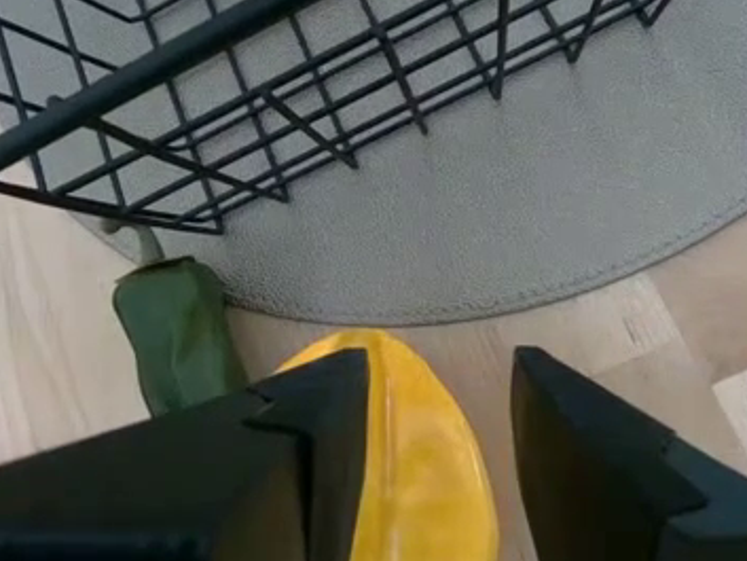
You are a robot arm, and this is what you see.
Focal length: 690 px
[request] does the basket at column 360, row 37 fall within 10 centimetres of gripper tips
A. Yes B. No
[reply] A
